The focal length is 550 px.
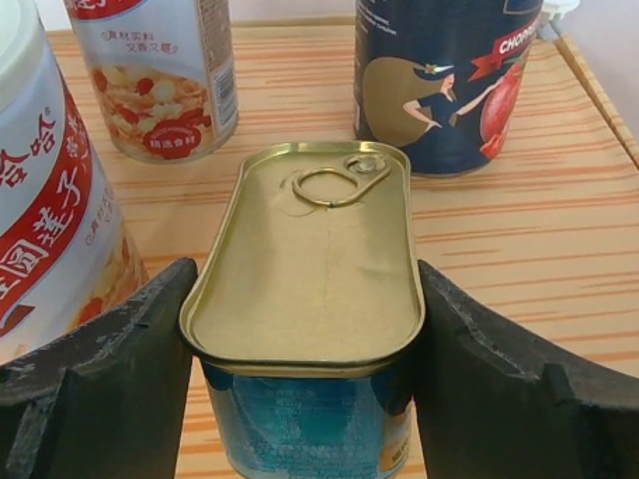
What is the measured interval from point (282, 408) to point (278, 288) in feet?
0.087

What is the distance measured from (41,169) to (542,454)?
0.357ft

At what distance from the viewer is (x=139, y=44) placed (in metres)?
0.204

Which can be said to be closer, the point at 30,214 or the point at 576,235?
the point at 30,214

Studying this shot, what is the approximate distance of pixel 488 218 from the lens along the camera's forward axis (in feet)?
0.751

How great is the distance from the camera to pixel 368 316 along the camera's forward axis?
0.390 ft

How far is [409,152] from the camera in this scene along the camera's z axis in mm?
236

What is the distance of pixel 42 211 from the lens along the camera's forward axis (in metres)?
0.123

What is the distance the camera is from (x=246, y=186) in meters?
0.156

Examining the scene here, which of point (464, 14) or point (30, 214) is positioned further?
point (464, 14)

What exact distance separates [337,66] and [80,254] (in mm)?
202

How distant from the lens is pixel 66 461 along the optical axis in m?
0.064

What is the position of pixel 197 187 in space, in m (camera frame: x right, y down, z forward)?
(-0.055, -0.023, 0.244)

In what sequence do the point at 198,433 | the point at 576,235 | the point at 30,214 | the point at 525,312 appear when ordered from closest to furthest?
the point at 30,214
the point at 198,433
the point at 525,312
the point at 576,235

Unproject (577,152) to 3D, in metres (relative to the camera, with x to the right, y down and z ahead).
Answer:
(0.119, -0.040, 0.252)

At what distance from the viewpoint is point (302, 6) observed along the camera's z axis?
1.345 ft

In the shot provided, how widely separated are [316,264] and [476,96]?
0.120 meters
